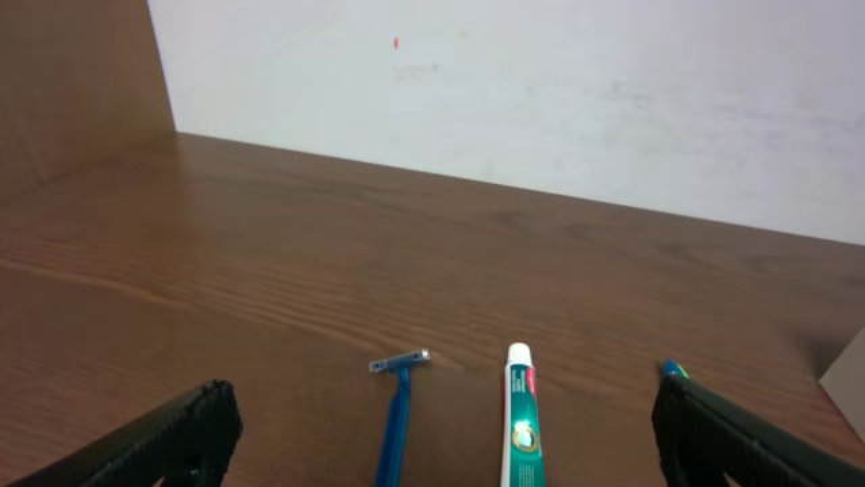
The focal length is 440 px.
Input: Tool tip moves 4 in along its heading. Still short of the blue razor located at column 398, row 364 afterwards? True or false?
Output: true
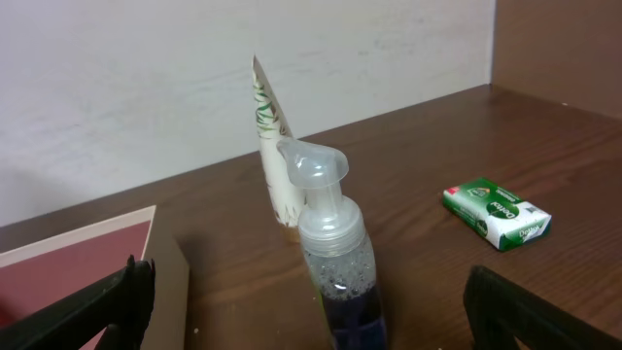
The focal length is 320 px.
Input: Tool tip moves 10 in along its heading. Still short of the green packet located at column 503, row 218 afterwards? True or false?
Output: false
